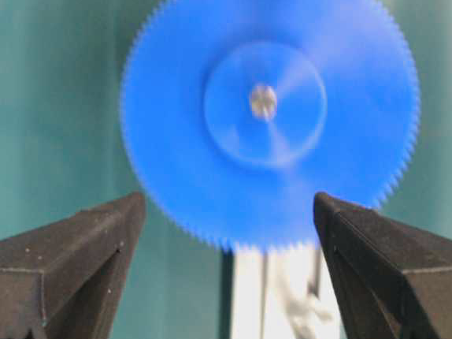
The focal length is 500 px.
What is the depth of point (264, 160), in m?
0.250
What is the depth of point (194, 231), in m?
0.266
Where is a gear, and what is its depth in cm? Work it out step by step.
Location: (268, 171)
Edges: (122, 123), (417, 123)
Size in pixels = 417 − 122 = 295 px
Real size ≈ 15.2 cm
Depth = focal length × real size ÷ size in pixels = 500 × 15.2 ÷ 295 = 25.8 cm
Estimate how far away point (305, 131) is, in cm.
24.8
